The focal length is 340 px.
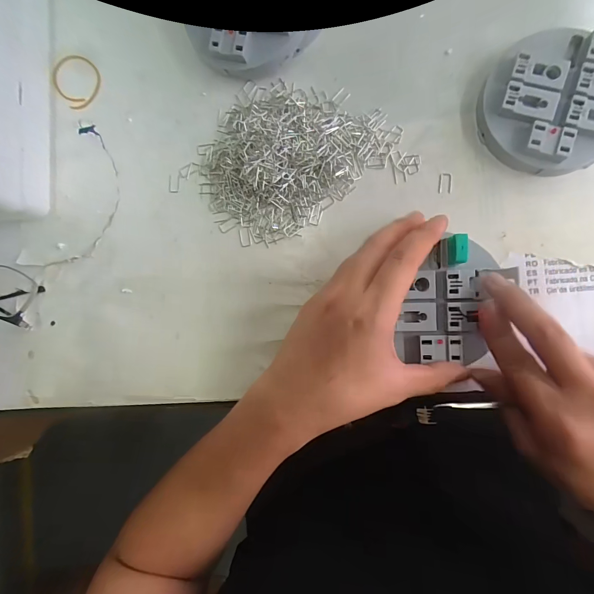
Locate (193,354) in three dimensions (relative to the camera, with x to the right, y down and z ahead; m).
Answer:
(-0.087, 0.048, 0.286)

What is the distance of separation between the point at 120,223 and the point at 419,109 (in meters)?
0.268

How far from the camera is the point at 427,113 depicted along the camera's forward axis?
27.5 centimetres

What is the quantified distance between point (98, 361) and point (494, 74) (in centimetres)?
39.1

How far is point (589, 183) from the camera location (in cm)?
26.4

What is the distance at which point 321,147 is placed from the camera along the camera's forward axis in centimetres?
27.4

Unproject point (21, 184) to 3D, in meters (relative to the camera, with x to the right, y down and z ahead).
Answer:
(-0.216, -0.088, 0.268)

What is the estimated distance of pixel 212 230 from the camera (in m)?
0.290

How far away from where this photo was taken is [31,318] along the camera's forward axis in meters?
0.292

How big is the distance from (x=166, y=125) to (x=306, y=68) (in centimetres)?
12.9

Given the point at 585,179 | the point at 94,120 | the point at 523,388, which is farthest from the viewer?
the point at 94,120

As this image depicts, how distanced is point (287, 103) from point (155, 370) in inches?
9.69

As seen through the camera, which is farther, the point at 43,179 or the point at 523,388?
the point at 43,179

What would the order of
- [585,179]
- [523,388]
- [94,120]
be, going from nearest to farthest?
[523,388], [585,179], [94,120]

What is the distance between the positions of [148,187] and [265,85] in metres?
0.132

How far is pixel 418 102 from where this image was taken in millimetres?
276

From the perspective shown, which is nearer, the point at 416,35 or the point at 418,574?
the point at 416,35

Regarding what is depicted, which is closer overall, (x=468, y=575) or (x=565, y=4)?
(x=565, y=4)

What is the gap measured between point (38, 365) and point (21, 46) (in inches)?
10.39

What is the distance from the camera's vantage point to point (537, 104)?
24.8cm

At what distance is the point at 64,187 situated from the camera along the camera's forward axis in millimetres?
304

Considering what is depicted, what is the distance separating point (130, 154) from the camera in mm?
300

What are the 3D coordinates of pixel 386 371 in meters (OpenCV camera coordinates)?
(0.056, 0.047, 0.214)
